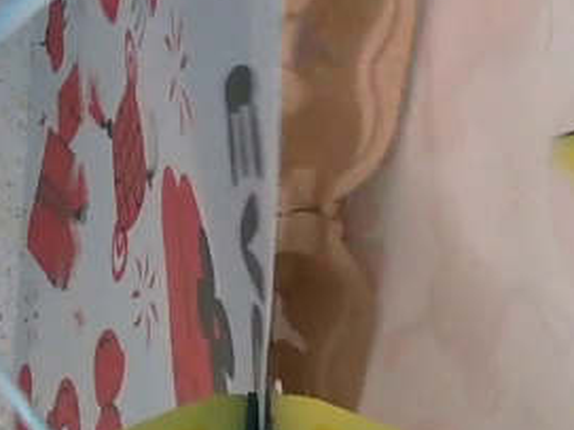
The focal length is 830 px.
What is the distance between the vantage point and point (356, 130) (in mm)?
283

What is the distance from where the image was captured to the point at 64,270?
24.1cm

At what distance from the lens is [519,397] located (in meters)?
0.240

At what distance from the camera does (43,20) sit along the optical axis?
12.11 inches

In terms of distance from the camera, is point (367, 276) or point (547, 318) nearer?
point (547, 318)

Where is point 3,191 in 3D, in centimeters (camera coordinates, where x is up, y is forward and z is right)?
(0.9, 31.3, -10.9)

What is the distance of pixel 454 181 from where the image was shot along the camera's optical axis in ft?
0.851

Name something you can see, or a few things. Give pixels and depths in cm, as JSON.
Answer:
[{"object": "carrier", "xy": [344, 30], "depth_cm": 27.8}]

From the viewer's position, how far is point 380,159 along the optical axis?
0.288 m

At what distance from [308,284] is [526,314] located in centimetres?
8.7

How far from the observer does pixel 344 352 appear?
0.977 ft

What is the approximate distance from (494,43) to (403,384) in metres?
0.115

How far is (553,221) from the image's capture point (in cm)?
22.7

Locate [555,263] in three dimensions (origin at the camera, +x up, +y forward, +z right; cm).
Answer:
(-1.3, 22.8, 7.2)

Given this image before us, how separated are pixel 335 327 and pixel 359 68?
0.091 m

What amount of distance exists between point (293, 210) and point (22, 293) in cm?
10.5
